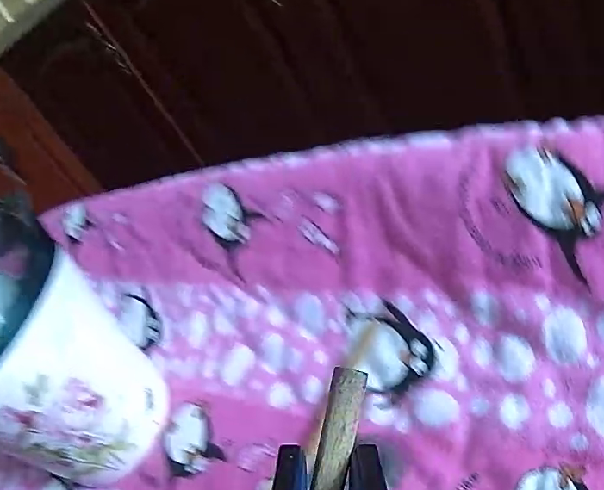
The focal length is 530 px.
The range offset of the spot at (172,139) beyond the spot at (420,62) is 35cm.
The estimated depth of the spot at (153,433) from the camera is 29cm.
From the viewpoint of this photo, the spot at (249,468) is 24cm away.
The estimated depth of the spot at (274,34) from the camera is 92cm.
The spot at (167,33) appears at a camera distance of 99cm.
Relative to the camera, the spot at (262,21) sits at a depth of 91cm.
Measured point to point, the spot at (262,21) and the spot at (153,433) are 81cm apart.
